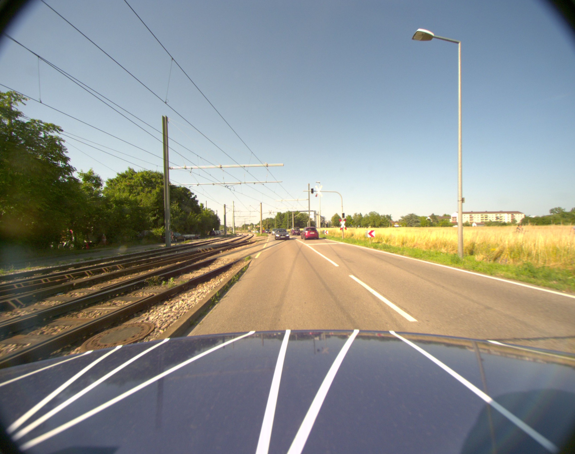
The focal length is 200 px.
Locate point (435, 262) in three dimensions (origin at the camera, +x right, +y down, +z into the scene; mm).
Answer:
(5865, 1333, 8082)

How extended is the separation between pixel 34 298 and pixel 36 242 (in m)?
14.5

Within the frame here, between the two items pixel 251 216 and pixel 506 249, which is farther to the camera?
pixel 251 216

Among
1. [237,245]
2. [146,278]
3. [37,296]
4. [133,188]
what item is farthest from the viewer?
[133,188]

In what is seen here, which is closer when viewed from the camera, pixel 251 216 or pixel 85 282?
pixel 85 282

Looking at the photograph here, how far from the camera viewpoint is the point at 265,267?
27.8 ft

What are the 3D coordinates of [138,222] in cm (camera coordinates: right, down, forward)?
(-1930, -88, 2593)

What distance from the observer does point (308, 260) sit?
32.9 ft

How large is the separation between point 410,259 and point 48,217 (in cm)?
2179

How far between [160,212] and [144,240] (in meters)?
10.8

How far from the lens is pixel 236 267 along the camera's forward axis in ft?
28.9

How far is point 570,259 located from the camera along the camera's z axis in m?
5.87

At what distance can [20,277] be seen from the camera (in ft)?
24.2

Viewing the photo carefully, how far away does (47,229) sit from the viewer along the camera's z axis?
13.6 metres

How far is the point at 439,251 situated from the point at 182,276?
11.9 meters

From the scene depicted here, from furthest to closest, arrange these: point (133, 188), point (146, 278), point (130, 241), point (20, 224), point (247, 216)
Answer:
1. point (247, 216)
2. point (133, 188)
3. point (130, 241)
4. point (20, 224)
5. point (146, 278)

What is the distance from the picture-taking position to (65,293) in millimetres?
5667

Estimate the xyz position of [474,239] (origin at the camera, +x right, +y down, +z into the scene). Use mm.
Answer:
(8317, 467, 9029)

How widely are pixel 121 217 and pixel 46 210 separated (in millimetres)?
11666

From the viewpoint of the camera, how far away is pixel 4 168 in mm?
10672

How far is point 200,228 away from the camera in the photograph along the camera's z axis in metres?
45.8

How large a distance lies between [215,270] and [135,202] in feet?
80.7

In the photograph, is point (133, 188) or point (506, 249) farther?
point (133, 188)
